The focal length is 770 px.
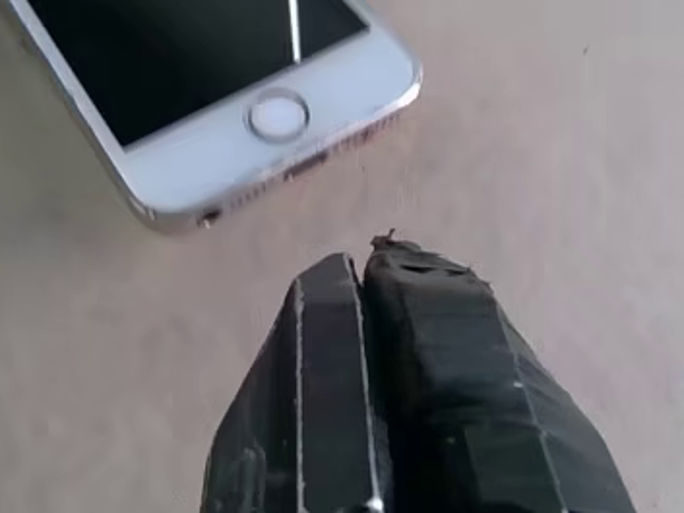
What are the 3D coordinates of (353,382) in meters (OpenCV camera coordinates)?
(0.001, 0.011, 0.069)

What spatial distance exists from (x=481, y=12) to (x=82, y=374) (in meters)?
0.11

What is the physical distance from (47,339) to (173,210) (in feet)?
0.11

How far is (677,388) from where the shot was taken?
0.474 feet

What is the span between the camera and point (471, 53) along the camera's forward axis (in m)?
0.17

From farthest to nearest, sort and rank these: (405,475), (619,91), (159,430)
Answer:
(619,91)
(159,430)
(405,475)

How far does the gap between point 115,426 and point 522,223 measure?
85 mm

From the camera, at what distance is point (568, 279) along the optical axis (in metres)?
0.15

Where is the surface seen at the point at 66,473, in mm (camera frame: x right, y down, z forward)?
(-46, 36, 127)

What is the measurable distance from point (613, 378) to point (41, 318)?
0.10 metres

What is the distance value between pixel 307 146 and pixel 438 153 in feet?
0.09

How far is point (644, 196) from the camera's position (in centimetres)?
15.8

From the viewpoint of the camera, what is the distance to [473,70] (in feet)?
0.54

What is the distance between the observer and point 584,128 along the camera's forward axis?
0.532 feet

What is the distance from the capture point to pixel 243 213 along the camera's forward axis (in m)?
0.15

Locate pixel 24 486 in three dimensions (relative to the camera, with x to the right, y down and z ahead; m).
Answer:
(-0.053, 0.038, 0.125)

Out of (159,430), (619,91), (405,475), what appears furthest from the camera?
(619,91)

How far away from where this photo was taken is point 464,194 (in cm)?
15.3

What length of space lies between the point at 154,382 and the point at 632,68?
0.12m

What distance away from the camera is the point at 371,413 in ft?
0.22

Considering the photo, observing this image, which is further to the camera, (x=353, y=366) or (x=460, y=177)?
(x=460, y=177)

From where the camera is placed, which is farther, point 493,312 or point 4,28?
point 4,28

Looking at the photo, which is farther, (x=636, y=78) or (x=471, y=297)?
(x=636, y=78)
